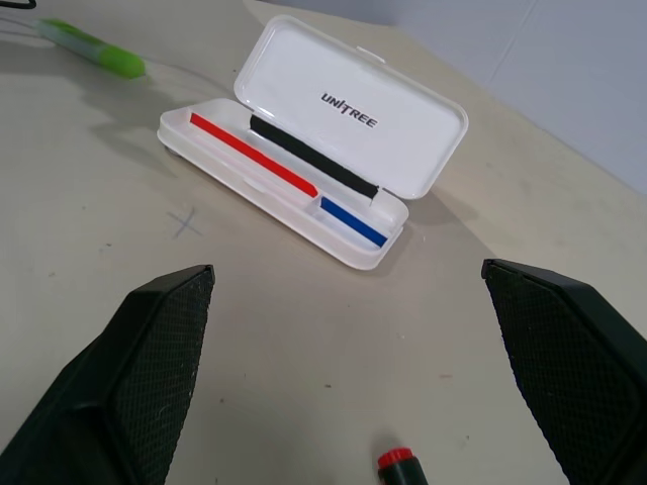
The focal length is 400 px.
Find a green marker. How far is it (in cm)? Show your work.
Pixel: (93, 46)
Opposite edges: (38, 24), (144, 73)
Span in pixels = √((144 - 38)² + (73 - 24)²) = 117 px
Physical span ≈ 10.1 cm
Distance = focal length × physical span / span in pixels = 400 × 10.1 / 117 = 34.5 cm
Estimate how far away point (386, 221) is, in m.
0.306
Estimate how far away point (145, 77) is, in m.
0.370
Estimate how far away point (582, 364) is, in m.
0.066
